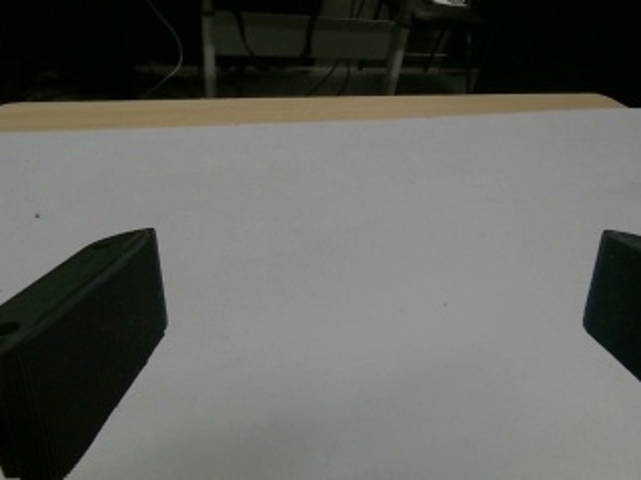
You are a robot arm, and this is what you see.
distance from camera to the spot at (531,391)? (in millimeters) approx. 216 mm
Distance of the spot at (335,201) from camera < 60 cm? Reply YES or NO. YES
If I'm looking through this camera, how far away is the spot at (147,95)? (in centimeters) approx. 172.5 cm
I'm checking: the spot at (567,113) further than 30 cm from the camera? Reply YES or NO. YES
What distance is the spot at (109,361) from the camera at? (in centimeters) approx. 7.5 cm
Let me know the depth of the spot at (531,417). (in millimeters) approx. 205 mm
